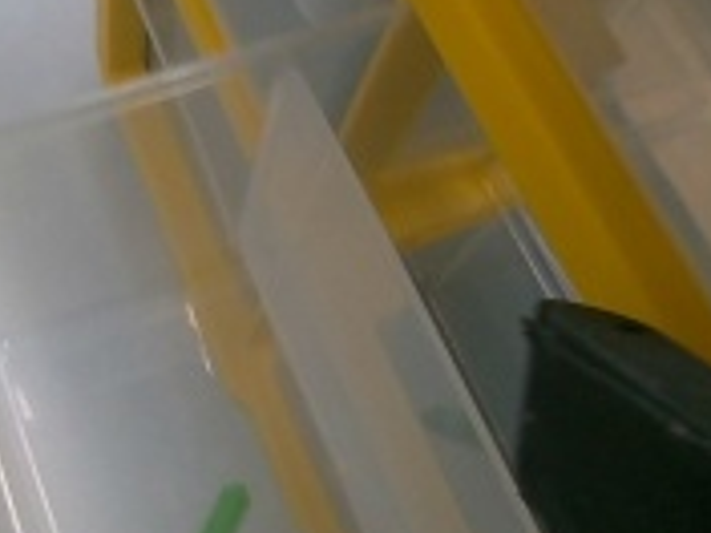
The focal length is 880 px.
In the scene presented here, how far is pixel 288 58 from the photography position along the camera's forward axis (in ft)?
0.484

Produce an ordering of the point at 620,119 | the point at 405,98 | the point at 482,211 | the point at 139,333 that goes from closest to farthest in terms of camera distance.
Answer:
the point at 620,119, the point at 405,98, the point at 482,211, the point at 139,333

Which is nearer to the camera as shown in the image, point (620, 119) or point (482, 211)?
point (620, 119)

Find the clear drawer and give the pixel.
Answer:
(123, 425)

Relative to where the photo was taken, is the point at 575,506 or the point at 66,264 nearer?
the point at 575,506

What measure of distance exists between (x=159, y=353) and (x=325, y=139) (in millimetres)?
194

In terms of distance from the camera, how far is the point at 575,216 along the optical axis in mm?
127

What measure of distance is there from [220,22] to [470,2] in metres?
0.116

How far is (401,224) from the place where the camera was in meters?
0.226

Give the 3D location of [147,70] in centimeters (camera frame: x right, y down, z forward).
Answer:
(-8.0, -7.5, 33.1)

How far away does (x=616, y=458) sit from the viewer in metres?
0.088

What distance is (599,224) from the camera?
124mm

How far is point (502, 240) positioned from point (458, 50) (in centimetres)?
10.6

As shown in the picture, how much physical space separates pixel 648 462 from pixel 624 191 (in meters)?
0.051

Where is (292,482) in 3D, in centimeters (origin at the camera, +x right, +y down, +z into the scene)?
(-2.1, 7.2, 29.4)

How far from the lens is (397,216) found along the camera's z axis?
22.6cm

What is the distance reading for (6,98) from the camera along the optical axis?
0.346 meters

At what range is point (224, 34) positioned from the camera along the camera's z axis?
23.4 cm
